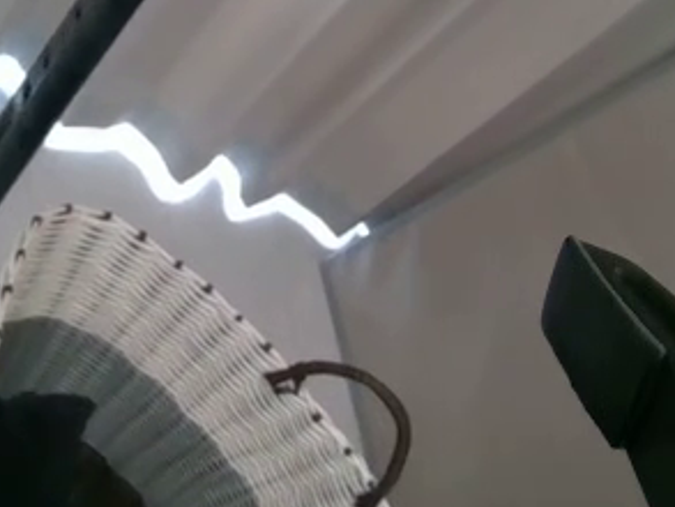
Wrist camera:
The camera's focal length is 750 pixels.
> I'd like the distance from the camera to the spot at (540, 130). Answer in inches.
52.0 inches
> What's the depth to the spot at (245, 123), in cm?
124.3 centimeters
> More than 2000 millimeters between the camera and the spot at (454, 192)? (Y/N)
N
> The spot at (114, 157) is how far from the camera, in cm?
123.0 centimeters
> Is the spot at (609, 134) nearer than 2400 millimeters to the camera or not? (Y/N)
Y
